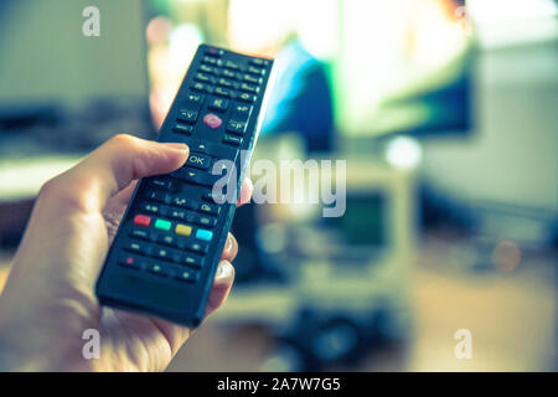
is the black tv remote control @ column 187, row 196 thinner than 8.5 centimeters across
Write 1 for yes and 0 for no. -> 1
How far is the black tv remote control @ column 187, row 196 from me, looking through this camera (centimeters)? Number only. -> 42.8
